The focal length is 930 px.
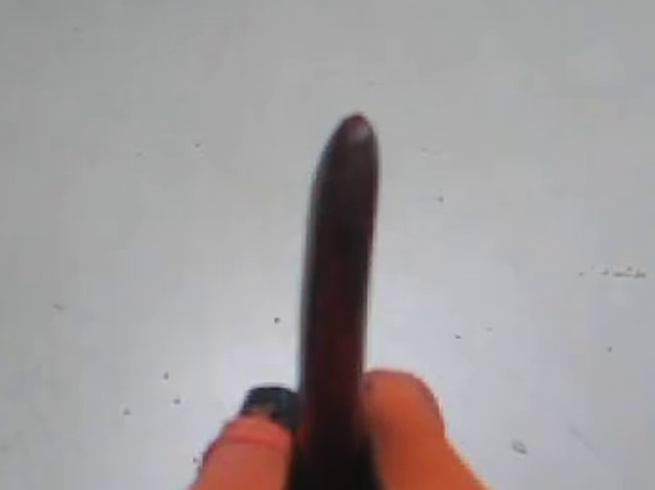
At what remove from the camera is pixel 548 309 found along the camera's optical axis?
31.3 cm

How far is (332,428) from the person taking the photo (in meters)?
0.096

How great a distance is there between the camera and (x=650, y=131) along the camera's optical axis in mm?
378

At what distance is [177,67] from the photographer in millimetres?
419

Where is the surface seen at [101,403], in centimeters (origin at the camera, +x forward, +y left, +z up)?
(29.0, 7.0, -4.9)

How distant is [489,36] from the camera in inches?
16.98

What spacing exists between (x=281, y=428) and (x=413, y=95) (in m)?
0.311

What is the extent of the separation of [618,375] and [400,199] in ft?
0.341

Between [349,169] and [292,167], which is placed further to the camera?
[292,167]

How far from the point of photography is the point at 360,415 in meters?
0.101

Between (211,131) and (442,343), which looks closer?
(442,343)

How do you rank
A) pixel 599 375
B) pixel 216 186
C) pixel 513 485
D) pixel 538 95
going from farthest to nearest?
pixel 538 95 → pixel 216 186 → pixel 599 375 → pixel 513 485

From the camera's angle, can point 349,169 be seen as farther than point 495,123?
No

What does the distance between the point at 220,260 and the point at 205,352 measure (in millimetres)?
41

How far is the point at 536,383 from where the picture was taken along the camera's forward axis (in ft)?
0.958

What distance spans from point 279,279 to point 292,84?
117 mm

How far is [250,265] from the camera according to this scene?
330 mm

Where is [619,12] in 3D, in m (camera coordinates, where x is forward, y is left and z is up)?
(0.444, -0.139, 0.111)

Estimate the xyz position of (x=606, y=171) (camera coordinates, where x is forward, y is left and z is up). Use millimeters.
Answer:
(362, -108, 29)

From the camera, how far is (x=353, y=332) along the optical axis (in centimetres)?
9.3

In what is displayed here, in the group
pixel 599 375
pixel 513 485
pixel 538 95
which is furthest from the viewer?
pixel 538 95

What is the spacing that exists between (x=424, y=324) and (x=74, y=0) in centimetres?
26.5

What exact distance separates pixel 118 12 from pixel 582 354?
28.2 cm
